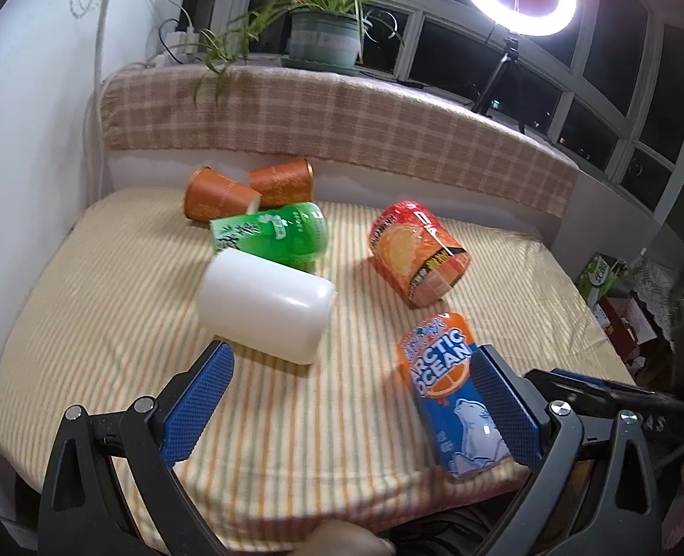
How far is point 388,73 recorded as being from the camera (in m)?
0.940

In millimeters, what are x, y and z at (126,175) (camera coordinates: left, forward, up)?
(390, 386, 178)

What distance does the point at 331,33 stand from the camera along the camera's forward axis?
0.349m

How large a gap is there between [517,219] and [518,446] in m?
0.584

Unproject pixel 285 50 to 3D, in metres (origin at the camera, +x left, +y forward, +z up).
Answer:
(0.217, 0.809, 0.841)

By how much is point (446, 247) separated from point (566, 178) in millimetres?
447

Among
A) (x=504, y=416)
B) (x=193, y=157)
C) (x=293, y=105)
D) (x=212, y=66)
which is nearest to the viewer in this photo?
(x=504, y=416)

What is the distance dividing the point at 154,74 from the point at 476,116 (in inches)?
20.77

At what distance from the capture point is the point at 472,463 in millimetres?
148

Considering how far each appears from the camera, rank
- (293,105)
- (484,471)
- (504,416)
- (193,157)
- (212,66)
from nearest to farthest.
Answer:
(504,416)
(484,471)
(212,66)
(293,105)
(193,157)

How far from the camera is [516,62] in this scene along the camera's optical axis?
1.194 feet

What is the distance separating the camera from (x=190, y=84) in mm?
307

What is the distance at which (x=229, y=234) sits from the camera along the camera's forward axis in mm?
254

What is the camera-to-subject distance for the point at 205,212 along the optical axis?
315 mm

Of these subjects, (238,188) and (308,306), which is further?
(238,188)

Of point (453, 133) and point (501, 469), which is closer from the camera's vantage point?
point (501, 469)

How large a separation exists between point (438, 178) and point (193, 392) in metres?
0.473

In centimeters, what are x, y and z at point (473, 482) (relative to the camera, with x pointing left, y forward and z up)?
(-10.4, 16.9, -16.6)

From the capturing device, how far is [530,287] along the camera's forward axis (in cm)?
37.7

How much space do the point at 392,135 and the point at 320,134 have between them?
4.31 inches

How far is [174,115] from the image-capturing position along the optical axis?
335mm

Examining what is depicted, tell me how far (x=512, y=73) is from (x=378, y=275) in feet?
1.597

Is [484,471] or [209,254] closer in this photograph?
[484,471]
